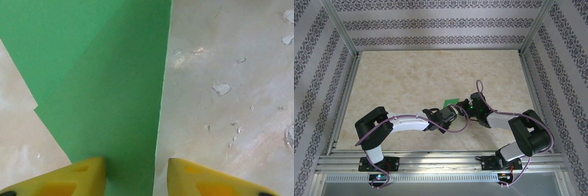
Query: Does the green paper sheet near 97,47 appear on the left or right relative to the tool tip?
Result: Left
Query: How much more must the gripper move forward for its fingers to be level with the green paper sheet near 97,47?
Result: Around 3 centimetres
